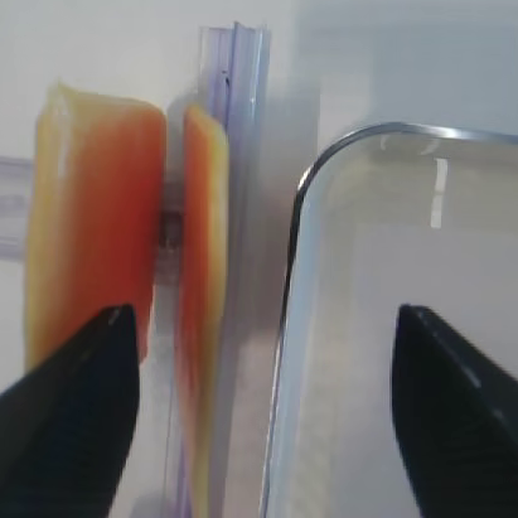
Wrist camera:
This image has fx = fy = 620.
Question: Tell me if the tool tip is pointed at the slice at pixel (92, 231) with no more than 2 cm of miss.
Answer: No.

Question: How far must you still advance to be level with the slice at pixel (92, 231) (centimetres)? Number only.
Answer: 1.4

